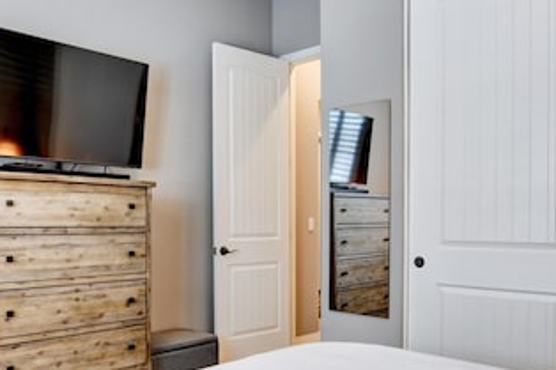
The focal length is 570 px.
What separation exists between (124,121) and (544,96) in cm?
230

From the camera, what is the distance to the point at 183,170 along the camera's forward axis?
13.3 feet

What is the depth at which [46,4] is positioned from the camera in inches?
132

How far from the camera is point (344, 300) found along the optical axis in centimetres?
325

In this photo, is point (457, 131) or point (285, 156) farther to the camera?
point (285, 156)

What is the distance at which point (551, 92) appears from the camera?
99.9 inches

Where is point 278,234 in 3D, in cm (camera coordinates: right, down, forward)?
(0, 39, 444)

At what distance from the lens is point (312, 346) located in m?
1.94

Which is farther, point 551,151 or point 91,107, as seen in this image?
point 91,107

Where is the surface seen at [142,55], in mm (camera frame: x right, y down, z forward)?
(-926, -870, 3860)

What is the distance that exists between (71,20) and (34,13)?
242 millimetres

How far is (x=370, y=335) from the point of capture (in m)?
3.13

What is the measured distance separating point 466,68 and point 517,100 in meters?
0.30

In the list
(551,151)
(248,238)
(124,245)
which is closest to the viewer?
(551,151)

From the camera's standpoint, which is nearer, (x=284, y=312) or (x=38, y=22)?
(x=38, y=22)

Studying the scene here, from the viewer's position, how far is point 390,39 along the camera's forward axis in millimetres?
3130

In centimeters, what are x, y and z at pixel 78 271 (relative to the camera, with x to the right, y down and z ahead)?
(-102, 45, 283)

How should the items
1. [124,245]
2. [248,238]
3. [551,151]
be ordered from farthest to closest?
[248,238]
[124,245]
[551,151]

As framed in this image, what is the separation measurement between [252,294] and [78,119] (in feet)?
5.92

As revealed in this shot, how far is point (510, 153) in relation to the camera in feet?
8.65

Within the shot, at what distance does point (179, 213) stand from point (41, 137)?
1232 mm

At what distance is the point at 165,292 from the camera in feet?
12.8

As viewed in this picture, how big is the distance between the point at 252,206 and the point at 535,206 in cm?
215
